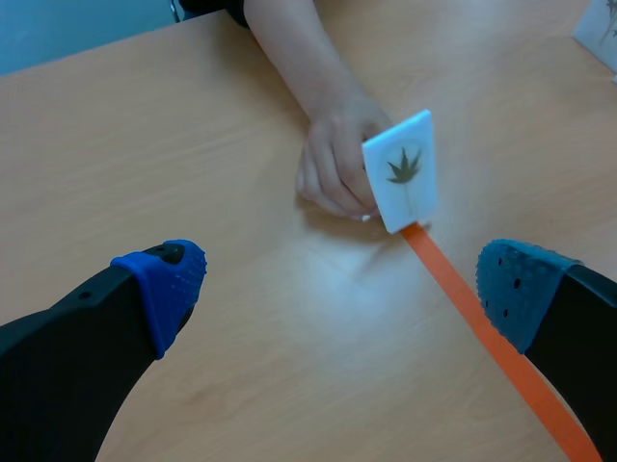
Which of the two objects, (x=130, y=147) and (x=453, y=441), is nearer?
(x=453, y=441)

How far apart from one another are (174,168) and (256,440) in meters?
0.28

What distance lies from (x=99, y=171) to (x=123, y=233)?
93 millimetres

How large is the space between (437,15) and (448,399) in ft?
1.59

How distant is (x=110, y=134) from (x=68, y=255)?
0.16 m

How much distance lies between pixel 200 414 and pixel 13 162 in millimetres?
365

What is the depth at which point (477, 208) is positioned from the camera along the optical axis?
34.5 centimetres

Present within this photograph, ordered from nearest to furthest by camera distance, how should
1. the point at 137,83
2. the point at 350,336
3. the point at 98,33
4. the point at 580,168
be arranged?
the point at 350,336, the point at 580,168, the point at 137,83, the point at 98,33

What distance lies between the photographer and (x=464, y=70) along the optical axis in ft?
1.46

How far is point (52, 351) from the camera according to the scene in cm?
6.5

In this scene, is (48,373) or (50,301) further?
(50,301)

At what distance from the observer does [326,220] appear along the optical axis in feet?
1.15

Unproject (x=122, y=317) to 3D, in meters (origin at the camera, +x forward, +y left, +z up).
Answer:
(0.082, 0.041, -0.017)

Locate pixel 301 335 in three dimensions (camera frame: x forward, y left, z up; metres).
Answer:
(0.296, 0.008, -0.076)

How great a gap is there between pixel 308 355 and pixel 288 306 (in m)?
0.04

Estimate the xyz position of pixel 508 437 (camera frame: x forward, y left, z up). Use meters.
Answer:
(0.250, -0.131, -0.133)

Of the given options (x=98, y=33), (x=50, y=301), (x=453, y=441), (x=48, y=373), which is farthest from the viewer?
(x=98, y=33)

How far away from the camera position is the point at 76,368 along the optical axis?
7.1 cm

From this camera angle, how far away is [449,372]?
274mm

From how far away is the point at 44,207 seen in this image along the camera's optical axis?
1.258 ft

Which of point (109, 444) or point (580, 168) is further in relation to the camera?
point (580, 168)

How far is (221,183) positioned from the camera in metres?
0.38

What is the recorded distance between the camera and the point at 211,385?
0.924ft
